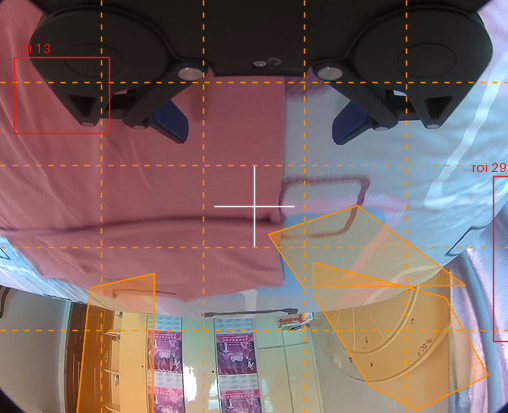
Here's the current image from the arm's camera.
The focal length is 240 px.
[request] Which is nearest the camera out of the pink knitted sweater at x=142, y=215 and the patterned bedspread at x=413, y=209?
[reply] The pink knitted sweater
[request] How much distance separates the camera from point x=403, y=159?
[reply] 20.5 cm
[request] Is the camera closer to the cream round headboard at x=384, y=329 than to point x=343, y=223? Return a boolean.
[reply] False
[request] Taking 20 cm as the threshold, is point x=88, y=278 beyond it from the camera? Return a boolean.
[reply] True
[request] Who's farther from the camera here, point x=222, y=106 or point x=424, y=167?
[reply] Point x=424, y=167
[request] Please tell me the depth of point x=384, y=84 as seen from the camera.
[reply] 6.1 cm
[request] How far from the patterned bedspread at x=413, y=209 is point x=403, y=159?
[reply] 10.3 cm
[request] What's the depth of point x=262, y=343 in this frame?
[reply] 204.3 cm
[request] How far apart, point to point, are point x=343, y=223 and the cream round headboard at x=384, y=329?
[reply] 104.4 cm
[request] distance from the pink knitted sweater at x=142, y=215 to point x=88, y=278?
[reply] 27.8 cm
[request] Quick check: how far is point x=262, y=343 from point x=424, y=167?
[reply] 237.0 cm
